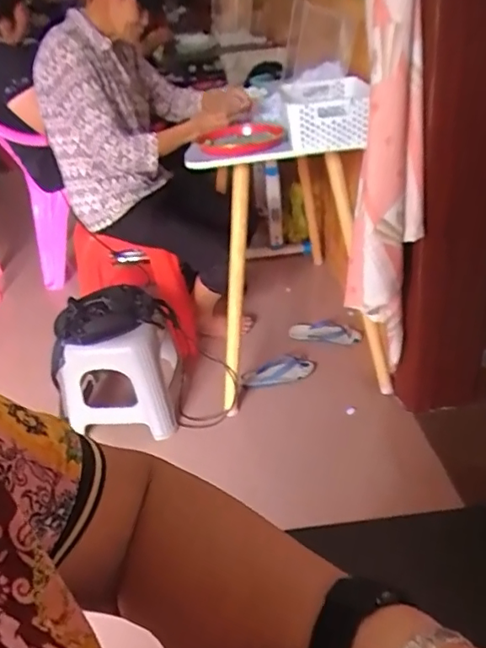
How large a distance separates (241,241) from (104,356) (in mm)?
474

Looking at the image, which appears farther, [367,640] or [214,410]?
[214,410]

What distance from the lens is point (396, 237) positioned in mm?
1266

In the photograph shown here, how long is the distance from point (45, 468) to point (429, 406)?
1505 millimetres

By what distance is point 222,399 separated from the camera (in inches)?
63.49

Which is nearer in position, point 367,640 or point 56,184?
point 367,640

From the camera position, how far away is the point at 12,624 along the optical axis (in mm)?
231

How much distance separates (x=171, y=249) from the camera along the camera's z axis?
1684 mm

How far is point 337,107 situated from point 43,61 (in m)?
0.749

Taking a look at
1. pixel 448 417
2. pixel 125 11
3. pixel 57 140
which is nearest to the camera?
pixel 125 11

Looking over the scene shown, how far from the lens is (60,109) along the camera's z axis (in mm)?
1454

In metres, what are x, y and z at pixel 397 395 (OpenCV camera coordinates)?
(0.456, 0.211, 1.650)

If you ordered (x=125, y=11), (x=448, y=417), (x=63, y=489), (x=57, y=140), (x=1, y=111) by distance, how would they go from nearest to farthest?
(x=63, y=489) → (x=125, y=11) → (x=57, y=140) → (x=448, y=417) → (x=1, y=111)

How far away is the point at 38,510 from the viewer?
268 millimetres

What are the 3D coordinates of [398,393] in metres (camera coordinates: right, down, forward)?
(0.458, 0.206, 1.648)

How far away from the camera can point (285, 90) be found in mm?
1497

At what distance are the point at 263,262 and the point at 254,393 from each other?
33.78 inches

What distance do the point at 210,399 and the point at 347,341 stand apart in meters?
0.539

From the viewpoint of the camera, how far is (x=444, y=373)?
1614 mm

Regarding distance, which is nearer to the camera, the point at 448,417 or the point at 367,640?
the point at 367,640

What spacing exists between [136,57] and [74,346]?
841 mm

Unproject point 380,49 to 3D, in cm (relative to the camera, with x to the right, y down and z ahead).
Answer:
(26.7, -53.3, 109.6)

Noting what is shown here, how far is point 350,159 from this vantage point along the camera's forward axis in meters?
1.300
